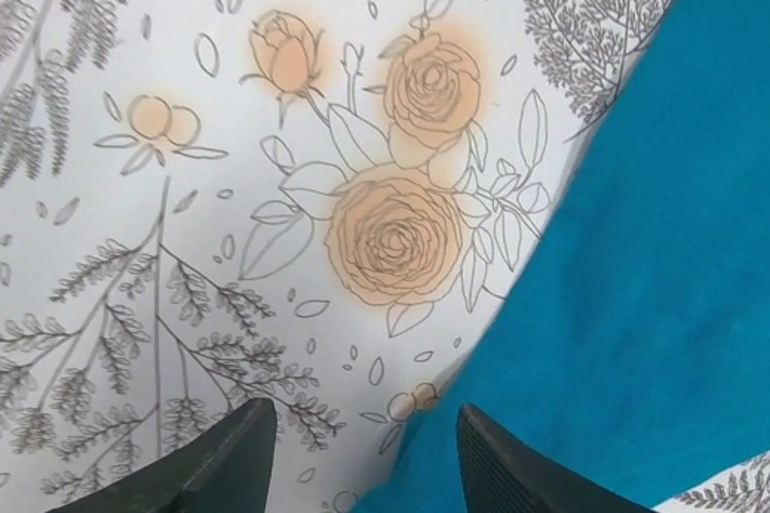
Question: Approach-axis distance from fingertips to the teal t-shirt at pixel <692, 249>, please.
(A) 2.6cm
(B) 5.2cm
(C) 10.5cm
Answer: B

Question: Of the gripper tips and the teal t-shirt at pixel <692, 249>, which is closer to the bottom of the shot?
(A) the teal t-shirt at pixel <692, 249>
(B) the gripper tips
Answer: B

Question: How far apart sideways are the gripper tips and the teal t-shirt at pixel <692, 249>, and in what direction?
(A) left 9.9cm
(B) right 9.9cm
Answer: B

